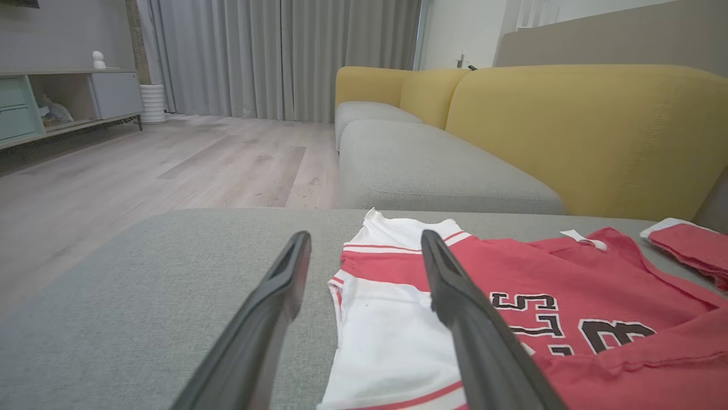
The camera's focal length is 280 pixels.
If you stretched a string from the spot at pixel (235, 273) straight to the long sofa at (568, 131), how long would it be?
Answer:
91.9 cm.
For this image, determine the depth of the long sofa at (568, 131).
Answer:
77.4 cm.
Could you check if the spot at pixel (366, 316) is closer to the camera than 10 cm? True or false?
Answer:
False.
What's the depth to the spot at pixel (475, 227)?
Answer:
41.4 cm.
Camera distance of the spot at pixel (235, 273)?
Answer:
27.8 cm.
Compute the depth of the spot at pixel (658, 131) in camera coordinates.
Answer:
57.4 cm.
